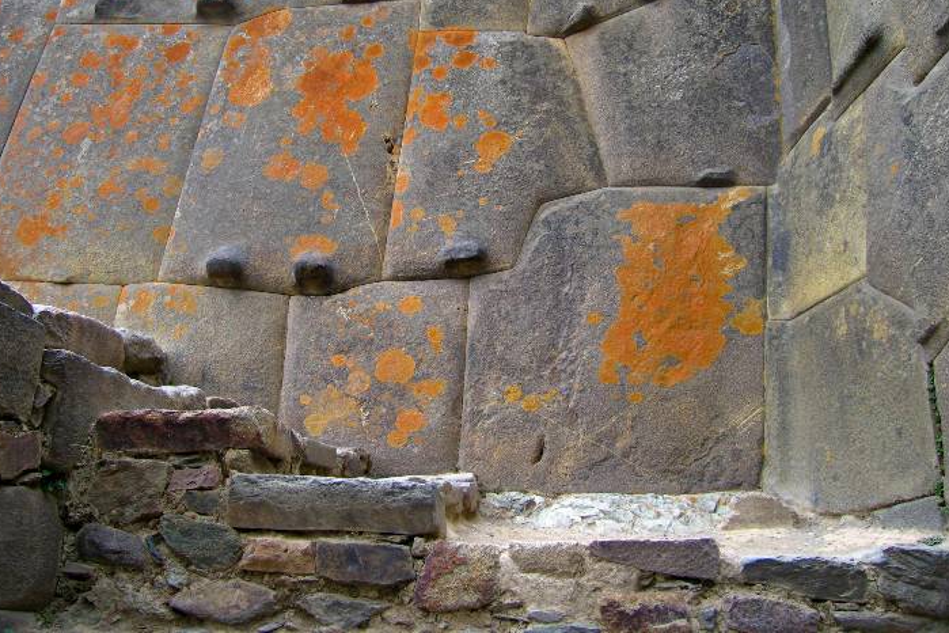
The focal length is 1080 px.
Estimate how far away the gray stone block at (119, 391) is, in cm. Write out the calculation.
Edges: (48, 405), (204, 405)
True span ≈ 34.2 cm
Span in pixels = 204 − 48 = 156 px
Distance from the camera = focal length × true span / span in pixels = 1080 × 34.2 / 156 = 236.8 cm
